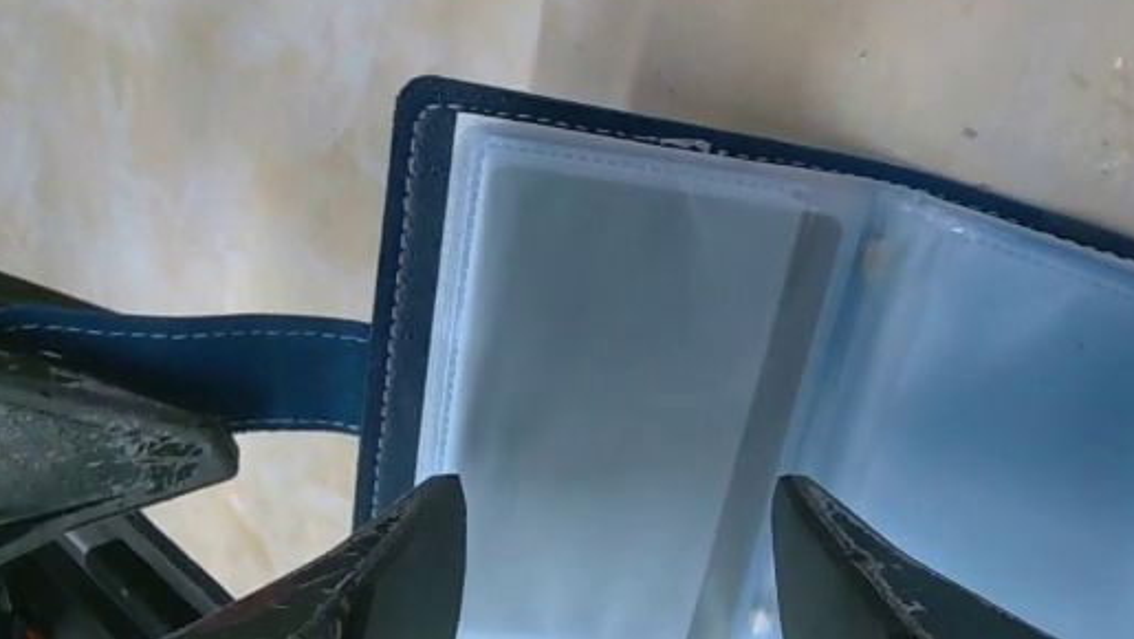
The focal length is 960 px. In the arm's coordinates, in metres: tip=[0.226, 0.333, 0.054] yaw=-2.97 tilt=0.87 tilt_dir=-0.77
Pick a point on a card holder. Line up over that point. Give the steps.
Card holder: at (699, 311)
Where the gripper would land: (642, 483)
Error right in the picture ≈ 0.009 m
Error up in the picture ≈ 0.029 m
Picture right, in the arm's axes = (cos(yaw), sin(yaw)) = (cos(-2.97), sin(-2.97)) = (-0.985, -0.171)
Picture up, in the arm's axes = (-sin(yaw), cos(yaw)) = (0.171, -0.985)
Move = error right × picture right + error up × picture up = 0.009 × (-0.985, -0.171) + 0.029 × (0.171, -0.985) = (-0.004, -0.030) m
New position = tip + move = (0.226, 0.333) + (-0.004, -0.030) = (0.222, 0.303) m
Distance to move = √((-0.004)² + (-0.030)²) = 0.030 m
Already lined up (within 0.02 m)? 0.030 ≥ 0.02, so no
